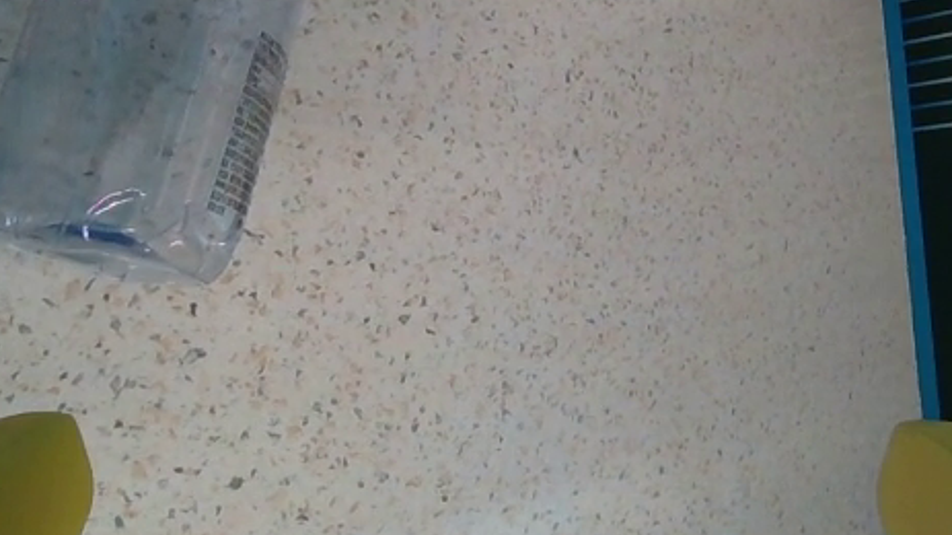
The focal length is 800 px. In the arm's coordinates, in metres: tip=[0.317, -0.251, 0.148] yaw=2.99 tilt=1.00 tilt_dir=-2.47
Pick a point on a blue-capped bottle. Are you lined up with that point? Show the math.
Blue-capped bottle: at (130, 124)
Where the gripper would land, going straight down: (68, 388)
Error right in the image ≈ 0.009 m
Error up in the image ≈ 0.064 m
Image right, in the arm's axes = (cos(yaw), sin(yaw)) = (cos(2.99), sin(2.99)) = (-0.989, 0.151)
Image up, in the arm's axes = (-sin(yaw), cos(yaw)) = (-0.151, -0.989)
Move = error right × image right + error up × image up = 0.009 × (-0.989, 0.151) + 0.064 × (-0.151, -0.989) = (-0.019, -0.062) m
Goal = tip + move = (0.317, -0.251) + (-0.019, -0.062) = (0.298, -0.313) m
Distance to move = √((-0.019)² + (-0.062)²) = 0.065 m
Lined up (within 0.02 m)? 0.065 ≥ 0.02, so no
